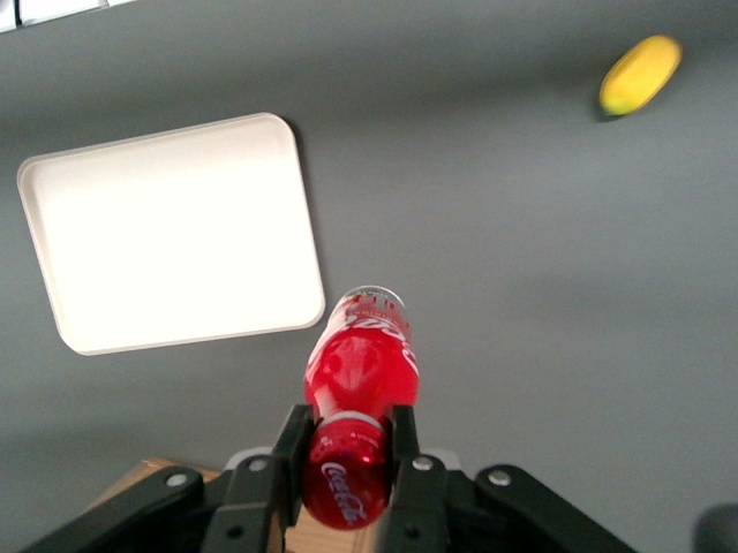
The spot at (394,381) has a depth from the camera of 176 mm.
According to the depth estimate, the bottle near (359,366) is 174 mm from the camera.
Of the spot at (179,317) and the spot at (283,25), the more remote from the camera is the spot at (179,317).
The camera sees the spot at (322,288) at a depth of 550 mm.
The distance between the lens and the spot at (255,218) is 543 mm.
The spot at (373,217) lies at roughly 529 mm from the camera.
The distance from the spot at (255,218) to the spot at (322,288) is 118 mm.
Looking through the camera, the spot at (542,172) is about 500 mm away.
